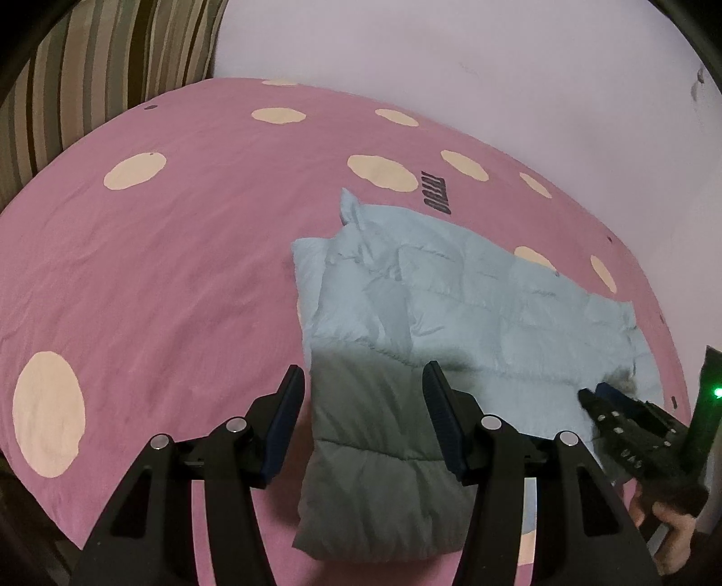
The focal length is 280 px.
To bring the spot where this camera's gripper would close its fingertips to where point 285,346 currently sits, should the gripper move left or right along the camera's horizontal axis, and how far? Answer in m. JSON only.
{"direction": "left", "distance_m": 0.053}

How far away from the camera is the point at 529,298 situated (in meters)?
0.242

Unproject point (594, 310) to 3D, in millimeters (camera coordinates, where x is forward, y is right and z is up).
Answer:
(282, 309, -11)

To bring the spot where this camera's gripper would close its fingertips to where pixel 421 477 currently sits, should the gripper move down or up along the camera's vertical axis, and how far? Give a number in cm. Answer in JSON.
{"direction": "down", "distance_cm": 5.3}

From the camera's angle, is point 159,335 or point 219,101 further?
point 219,101

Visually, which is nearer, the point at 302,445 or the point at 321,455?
the point at 321,455

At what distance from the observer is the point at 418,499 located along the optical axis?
0.360ft

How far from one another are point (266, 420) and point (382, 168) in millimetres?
376

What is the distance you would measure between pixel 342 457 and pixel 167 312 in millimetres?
153

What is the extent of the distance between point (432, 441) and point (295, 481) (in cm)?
7.9

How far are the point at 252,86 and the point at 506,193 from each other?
688mm

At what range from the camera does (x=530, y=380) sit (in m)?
0.185

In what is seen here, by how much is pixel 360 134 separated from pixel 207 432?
49.1 cm

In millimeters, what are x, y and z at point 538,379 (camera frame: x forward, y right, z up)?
(188, 140, -62)

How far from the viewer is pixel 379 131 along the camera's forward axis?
467 mm

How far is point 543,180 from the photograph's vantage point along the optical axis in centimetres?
62.9

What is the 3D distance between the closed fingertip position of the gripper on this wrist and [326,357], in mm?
22

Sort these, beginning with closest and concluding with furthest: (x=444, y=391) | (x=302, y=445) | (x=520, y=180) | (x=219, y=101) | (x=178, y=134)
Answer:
(x=444, y=391) → (x=302, y=445) → (x=178, y=134) → (x=219, y=101) → (x=520, y=180)

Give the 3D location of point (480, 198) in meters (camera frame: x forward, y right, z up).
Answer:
(0.410, 0.190, 0.171)

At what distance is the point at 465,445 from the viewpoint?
0.071m

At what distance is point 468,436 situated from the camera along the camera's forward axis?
0.238 feet

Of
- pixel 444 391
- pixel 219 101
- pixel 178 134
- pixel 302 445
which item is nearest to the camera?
pixel 444 391

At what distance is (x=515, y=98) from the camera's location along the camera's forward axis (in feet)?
1.703

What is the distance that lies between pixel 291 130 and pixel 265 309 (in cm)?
35.0

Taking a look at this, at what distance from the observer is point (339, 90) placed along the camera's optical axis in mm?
627

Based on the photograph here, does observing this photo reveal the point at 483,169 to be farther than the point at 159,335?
Yes

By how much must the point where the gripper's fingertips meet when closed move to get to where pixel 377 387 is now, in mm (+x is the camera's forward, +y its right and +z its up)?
(7, 7, -9)
